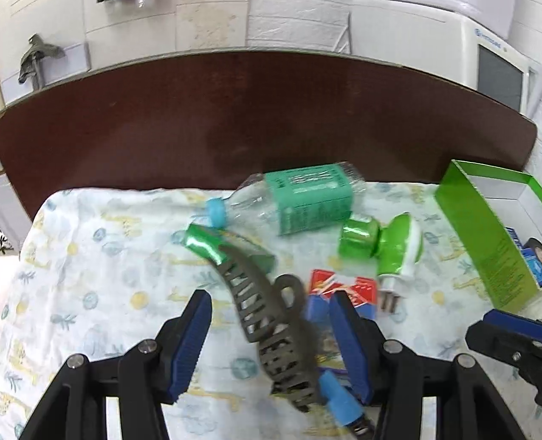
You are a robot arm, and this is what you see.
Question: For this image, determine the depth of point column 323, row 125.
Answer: 0.245 m

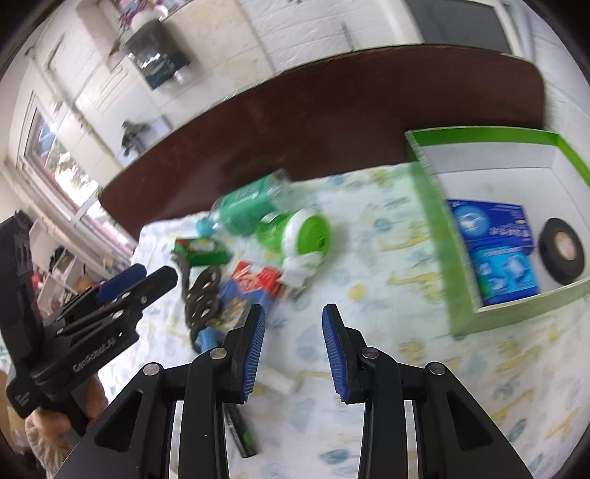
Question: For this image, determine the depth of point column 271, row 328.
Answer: 0.215 m

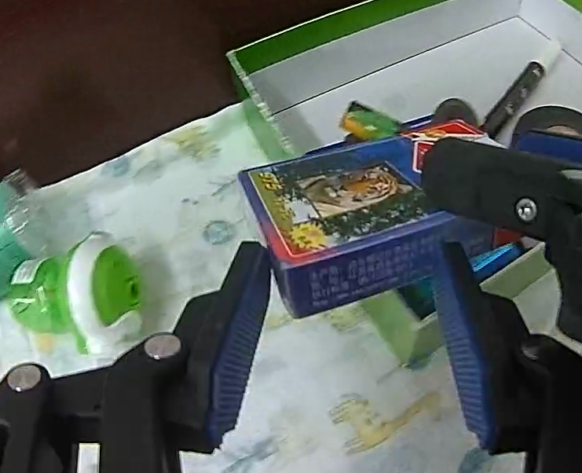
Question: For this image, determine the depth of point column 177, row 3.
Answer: 0.253 m

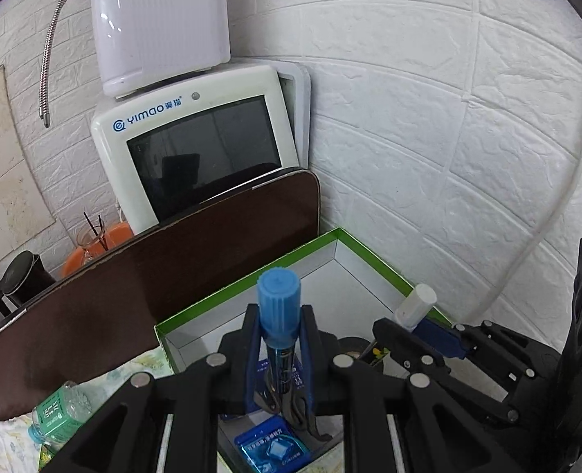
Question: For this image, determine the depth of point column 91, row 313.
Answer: 0.181 m

